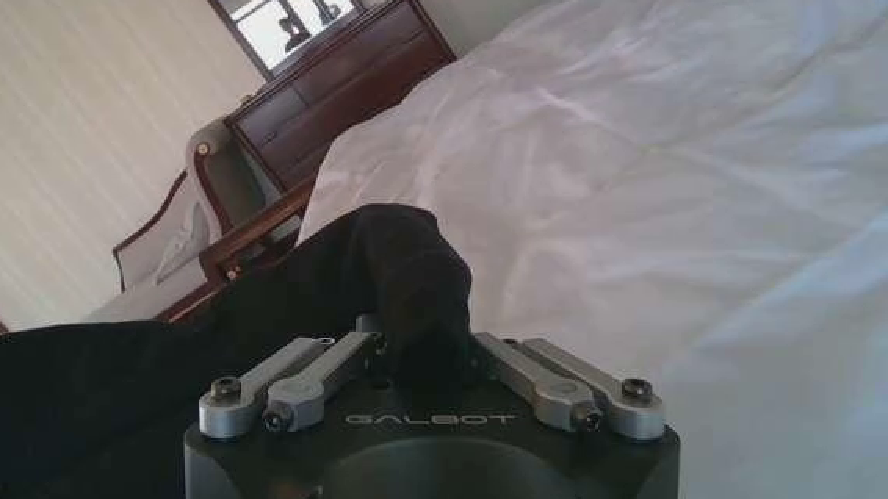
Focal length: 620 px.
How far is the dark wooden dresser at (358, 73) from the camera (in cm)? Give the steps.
Real span ~ 113.5 cm
Edge pixels: (255, 159), (427, 16)
Span in pixels = sqrt((427 - 255)**2 + (159 - 16)**2) = 224 px
Distance from the camera = focal length * real span / span in pixels = 620 * 113.5 / 224 = 314.2 cm
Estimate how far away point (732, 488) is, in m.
0.24
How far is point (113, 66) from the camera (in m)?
3.53
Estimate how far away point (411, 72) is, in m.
3.08
